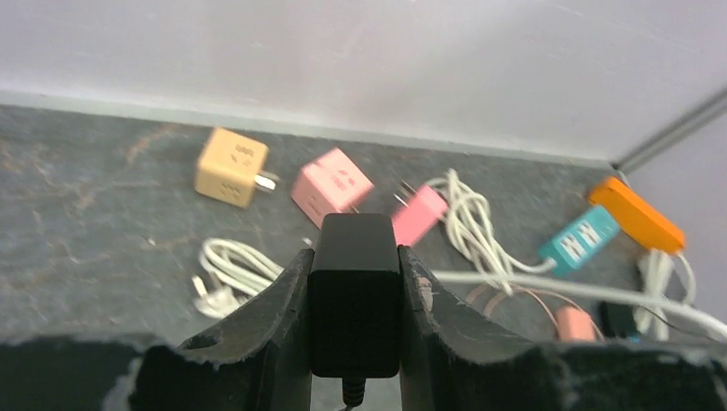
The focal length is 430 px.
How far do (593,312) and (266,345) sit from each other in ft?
2.070

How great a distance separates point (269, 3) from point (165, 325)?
320mm

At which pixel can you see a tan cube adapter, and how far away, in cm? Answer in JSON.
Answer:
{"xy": [230, 167], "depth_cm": 42.0}

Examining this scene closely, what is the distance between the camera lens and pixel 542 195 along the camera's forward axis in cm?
67.4

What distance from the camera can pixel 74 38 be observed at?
0.409m

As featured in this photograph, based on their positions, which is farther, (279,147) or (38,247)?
(279,147)

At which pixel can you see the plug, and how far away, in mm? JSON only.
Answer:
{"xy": [355, 301], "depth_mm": 114}

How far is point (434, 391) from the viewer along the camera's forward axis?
0.064 m

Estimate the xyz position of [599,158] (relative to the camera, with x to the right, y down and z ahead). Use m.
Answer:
(0.453, -0.090, 0.813)

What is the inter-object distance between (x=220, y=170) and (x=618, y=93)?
59.5cm

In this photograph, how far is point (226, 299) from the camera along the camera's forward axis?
399mm

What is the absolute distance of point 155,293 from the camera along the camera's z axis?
15.34 inches

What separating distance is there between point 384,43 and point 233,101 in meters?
0.194

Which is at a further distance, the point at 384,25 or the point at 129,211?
the point at 384,25

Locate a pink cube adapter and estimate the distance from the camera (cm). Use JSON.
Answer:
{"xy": [332, 185], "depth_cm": 45.2}

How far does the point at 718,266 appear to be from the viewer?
2.262 ft

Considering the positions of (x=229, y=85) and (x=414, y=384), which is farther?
(x=229, y=85)

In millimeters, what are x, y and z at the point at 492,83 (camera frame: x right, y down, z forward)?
(174, -166, 575)

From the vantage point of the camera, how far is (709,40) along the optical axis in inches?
22.71

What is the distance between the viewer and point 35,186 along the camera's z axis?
0.395 metres
